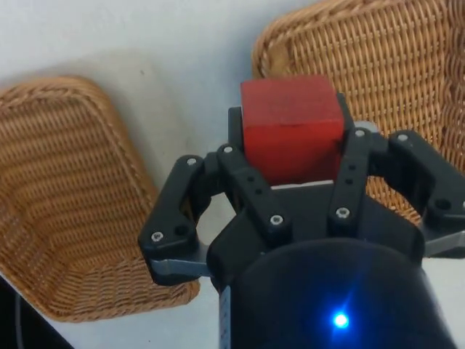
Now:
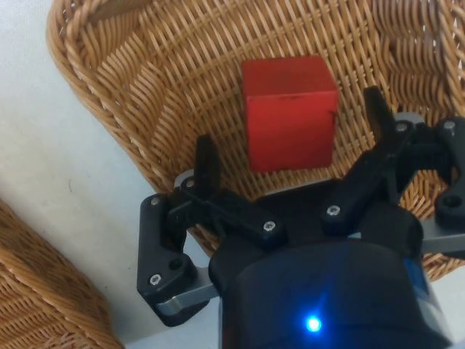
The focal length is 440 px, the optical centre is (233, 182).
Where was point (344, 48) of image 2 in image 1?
[419, 81]
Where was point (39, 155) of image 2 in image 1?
[176, 116]
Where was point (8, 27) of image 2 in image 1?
[193, 21]
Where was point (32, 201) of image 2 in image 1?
[155, 149]
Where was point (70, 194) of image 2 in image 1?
[186, 149]
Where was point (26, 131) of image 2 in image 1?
[174, 97]
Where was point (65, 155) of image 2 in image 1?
[194, 120]
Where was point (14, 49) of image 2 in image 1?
[190, 37]
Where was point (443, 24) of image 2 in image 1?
out of view
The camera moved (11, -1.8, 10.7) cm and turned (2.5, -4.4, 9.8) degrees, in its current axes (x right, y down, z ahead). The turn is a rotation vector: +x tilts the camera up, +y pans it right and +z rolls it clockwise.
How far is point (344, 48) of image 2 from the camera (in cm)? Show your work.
In image 1: (419, 81)
Lens distortion: small
Without the rotation = (419, 81) rotated by (-2.5, 4.4, -9.8) degrees = (439, 64)
Shift in x = 439 - 344 = 95 px
Pixels from centre = 439 - 233 = 206 px
Depth = (focal length · move right - pixels from centre · move ahead) / shift = (440 · 11 - 206 · 10.7) / 95 = (4840 - 2204.2) / 95 = 2635.8 / 95 = 27.7 cm
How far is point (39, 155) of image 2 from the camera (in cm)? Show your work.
In image 1: (176, 116)
Lens distortion: small
Without the rotation = (176, 116) rotated by (-2.5, 4.4, -9.8) degrees = (202, 144)
Shift in x = 202 - 39 = 163 px
Pixels from centre = 202 - 233 = -31 px
Depth = (focal length · move right - pixels from centre · move ahead) / shift = (440 · 11 - (-31) · 10.7) / 163 = (4840 - (-331.7)) / 163 = 5171.7 / 163 = 31.7 cm
